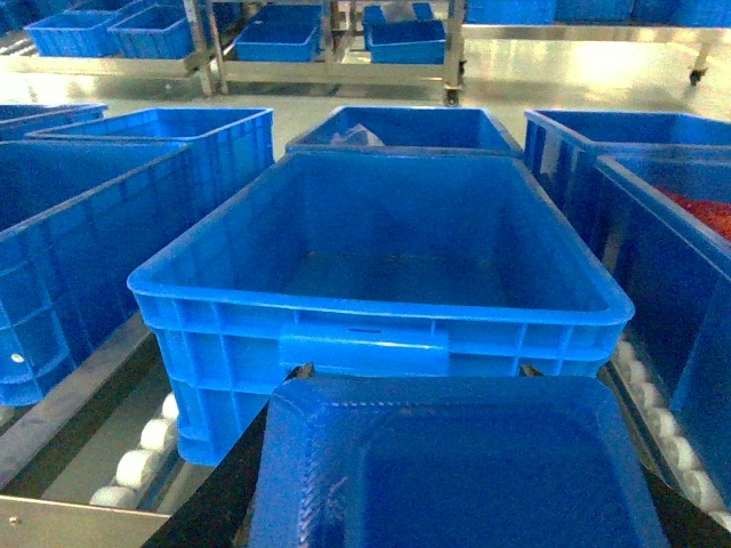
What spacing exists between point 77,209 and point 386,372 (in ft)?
1.23

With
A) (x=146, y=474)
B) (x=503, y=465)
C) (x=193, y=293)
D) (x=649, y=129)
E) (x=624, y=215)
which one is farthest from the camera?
(x=649, y=129)

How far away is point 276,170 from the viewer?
570 millimetres

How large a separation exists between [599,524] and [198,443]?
354 mm

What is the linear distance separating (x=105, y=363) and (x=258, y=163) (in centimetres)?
67.9

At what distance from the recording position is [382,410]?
6.3cm

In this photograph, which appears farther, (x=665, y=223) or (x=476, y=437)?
(x=665, y=223)

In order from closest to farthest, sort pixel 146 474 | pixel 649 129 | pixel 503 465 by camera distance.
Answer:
1. pixel 503 465
2. pixel 146 474
3. pixel 649 129

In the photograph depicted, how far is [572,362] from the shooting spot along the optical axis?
27.9cm

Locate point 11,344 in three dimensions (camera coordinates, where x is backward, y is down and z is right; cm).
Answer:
(-40.2, 5.3, -32.1)

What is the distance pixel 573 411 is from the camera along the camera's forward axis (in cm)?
6.4

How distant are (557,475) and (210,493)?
0.05 meters

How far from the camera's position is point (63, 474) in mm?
382

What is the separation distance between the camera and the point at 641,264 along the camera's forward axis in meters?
0.51

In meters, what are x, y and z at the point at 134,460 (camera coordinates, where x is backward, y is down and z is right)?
(-0.363, 0.141, -0.192)

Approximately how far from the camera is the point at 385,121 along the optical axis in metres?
1.08

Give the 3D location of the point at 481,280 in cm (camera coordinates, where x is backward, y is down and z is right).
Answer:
(-64.0, -0.6, 14.7)

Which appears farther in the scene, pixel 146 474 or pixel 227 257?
pixel 227 257

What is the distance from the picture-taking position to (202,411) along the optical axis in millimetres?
327

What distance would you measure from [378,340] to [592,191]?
0.52m

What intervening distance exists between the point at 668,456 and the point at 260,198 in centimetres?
47.4

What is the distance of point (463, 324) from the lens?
27.2 centimetres

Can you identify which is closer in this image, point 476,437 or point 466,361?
point 476,437
